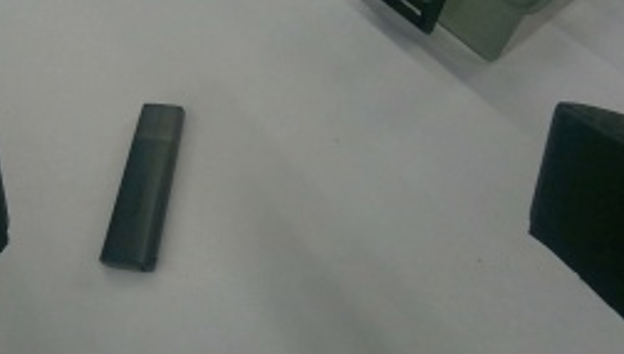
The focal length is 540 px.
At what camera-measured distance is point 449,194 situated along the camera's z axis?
0.629ft

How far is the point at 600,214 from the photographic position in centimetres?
8.4

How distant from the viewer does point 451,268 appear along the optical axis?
0.595 feet

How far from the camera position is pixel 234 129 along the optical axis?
19.8cm

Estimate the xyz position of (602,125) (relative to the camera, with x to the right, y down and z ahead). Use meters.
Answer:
(0.041, -0.008, 0.083)

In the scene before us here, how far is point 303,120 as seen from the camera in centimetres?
20.1

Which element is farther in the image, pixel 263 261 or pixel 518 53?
pixel 518 53

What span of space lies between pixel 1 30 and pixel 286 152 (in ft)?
0.44

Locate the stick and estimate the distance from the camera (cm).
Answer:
[144,186], 17.8 cm

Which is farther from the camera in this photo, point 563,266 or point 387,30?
point 387,30

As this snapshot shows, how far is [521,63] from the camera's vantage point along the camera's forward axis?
215 mm

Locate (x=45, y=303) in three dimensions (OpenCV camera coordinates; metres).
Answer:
(-0.087, 0.042, 0.168)

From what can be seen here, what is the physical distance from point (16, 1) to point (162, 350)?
0.539ft

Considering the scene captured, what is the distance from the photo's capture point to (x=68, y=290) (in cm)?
17.1

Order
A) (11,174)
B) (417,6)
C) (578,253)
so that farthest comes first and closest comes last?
(417,6)
(11,174)
(578,253)

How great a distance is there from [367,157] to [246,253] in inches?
2.16

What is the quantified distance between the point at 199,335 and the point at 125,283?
3.0cm

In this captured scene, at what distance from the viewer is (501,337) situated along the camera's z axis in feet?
0.57
